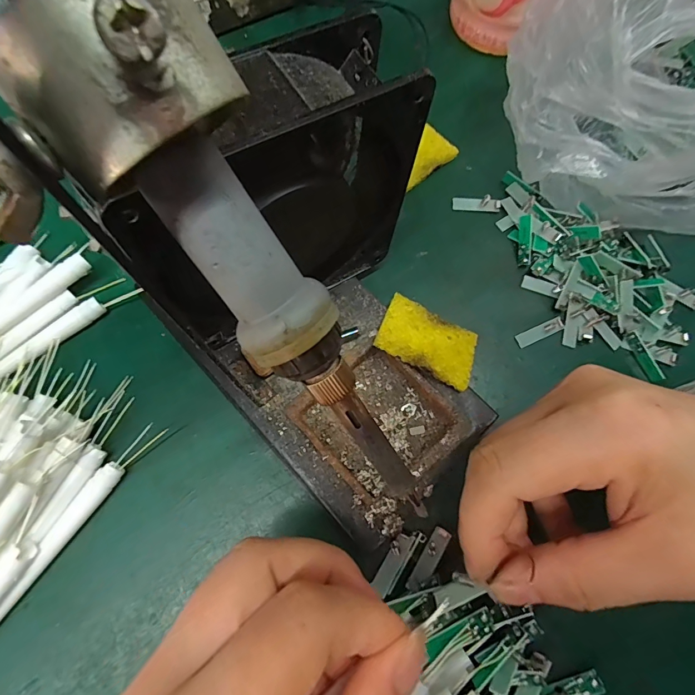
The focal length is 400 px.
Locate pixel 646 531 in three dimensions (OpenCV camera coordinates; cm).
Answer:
(9.1, 5.6, 12.1)

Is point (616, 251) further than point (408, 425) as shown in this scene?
Yes

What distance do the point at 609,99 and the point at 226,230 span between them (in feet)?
0.72

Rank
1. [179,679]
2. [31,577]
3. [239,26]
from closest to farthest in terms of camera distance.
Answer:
[179,679]
[31,577]
[239,26]

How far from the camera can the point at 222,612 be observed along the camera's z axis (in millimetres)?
109

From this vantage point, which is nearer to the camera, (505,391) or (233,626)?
(233,626)

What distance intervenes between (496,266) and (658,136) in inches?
3.95

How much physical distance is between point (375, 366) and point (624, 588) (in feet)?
0.47

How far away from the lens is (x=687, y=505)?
11.6cm

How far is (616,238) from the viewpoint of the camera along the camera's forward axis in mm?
272

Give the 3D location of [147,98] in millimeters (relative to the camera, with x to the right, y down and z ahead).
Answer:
(-27, -34, 54)

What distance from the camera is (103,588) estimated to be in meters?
0.19

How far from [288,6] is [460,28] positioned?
0.460ft

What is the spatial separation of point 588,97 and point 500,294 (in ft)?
0.36

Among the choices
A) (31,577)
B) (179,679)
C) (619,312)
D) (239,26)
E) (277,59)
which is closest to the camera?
(179,679)

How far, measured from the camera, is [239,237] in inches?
3.07

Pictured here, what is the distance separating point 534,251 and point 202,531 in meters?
0.25

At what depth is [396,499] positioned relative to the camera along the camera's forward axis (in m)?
0.20

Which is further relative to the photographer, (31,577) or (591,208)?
(591,208)

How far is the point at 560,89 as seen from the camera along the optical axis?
0.21 meters

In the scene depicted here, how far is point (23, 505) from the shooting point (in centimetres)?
17.8

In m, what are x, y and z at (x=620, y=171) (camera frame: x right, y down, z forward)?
(0.147, -0.095, 0.214)

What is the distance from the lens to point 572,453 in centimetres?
12.1
